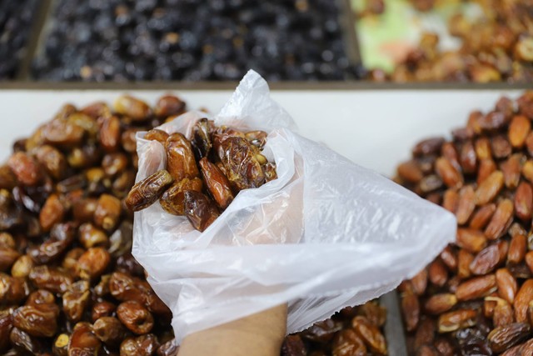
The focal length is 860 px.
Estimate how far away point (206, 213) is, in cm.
65.2
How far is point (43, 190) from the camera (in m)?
0.817
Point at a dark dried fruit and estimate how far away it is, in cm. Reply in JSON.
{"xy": [216, 183], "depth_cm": 66.1}
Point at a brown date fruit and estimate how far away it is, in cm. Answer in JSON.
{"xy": [241, 163], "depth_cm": 66.7}
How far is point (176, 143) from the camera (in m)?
0.677
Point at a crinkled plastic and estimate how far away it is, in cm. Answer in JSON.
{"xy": [285, 231], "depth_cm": 65.3}
